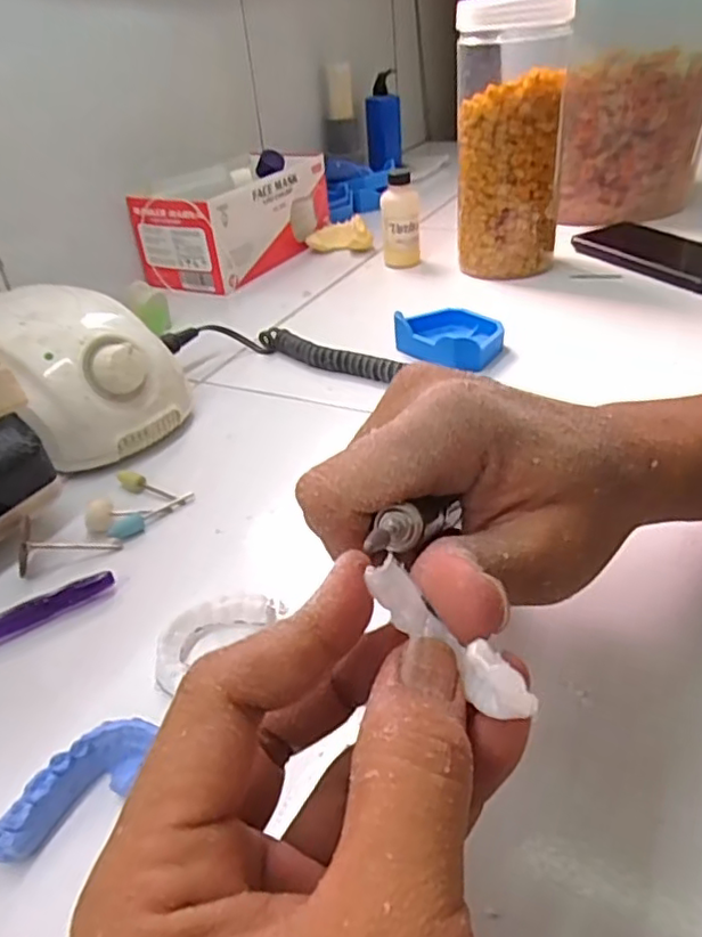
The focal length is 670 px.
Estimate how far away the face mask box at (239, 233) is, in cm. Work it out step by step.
Edges: (138, 256), (327, 195)
Actual size ≈ 20.6 cm
Apparent size = √((327 − 138)² + (256 − 195)²) = 199 px
Depth = focal length × actual size / apparent size = 670 × 20.6 / 199 = 69.4 cm
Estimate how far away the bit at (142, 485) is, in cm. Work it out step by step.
Edges: (116, 474), (175, 499)
Actual size ≈ 3.6 cm
Apparent size = √((175 − 116)² + (499 − 474)²) = 64 px
Depth = focal length × actual size / apparent size = 670 × 3.6 / 64 = 37.7 cm
